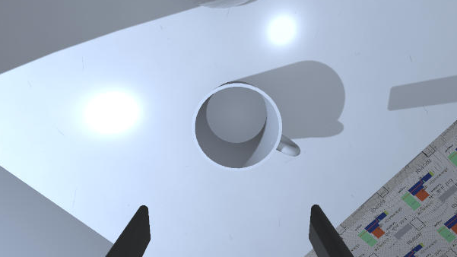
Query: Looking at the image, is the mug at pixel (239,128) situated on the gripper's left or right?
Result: right
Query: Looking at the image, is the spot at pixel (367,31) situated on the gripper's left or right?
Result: right
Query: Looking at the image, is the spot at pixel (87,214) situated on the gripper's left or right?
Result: left
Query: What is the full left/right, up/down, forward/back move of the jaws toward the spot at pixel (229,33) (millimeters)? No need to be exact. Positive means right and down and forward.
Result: [-1, -120, 188]
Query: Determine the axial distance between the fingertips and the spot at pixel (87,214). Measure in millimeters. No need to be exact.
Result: 193
